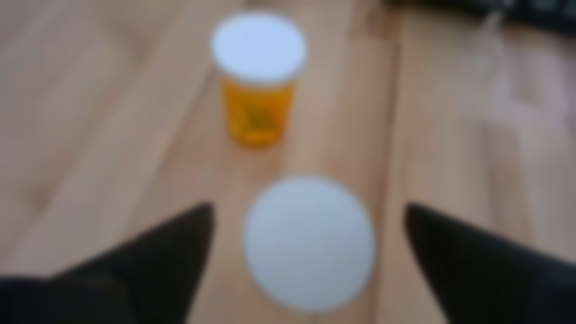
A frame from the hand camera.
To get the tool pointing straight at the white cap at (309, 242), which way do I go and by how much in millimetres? 3 millimeters to the left; 1 millimeter down
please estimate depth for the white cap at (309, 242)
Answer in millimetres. 94 millimeters
